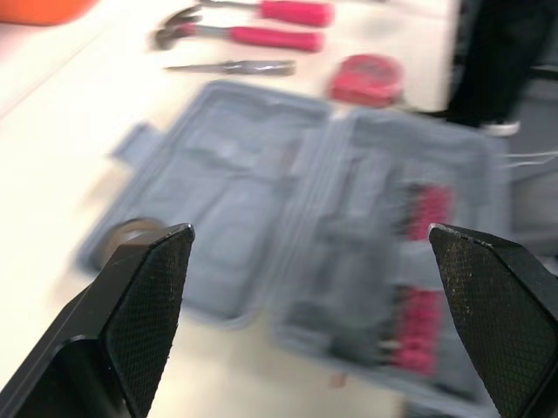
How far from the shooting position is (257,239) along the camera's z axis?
0.228m

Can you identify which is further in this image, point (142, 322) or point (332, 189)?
point (332, 189)

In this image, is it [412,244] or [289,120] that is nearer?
[412,244]

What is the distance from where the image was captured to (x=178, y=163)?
10.58 inches

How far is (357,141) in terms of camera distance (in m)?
0.277

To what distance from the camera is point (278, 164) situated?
10.49 inches

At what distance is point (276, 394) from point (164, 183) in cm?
16.6

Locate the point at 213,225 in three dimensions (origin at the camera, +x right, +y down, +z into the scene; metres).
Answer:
(-0.045, 0.012, 0.235)

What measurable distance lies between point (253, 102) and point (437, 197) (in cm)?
17.5

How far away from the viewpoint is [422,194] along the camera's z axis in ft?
0.777

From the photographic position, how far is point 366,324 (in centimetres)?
19.5

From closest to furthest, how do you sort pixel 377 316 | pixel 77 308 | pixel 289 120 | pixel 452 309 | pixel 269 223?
pixel 77 308
pixel 452 309
pixel 377 316
pixel 269 223
pixel 289 120

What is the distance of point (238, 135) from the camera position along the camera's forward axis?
28.9cm

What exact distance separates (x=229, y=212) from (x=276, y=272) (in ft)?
0.205

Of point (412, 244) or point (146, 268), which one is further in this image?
point (412, 244)

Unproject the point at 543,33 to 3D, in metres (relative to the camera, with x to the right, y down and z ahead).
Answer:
(0.693, -0.455, 0.877)

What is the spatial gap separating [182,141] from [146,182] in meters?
0.050

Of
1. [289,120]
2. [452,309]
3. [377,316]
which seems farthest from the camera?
[289,120]

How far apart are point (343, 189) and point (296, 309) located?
0.092 meters

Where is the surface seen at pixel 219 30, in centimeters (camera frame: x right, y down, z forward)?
(-6.9, -20.4, 39.1)

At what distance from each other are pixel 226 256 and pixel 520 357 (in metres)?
0.177

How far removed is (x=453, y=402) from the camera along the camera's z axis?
0.155 metres

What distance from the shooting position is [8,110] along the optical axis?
0.333 metres
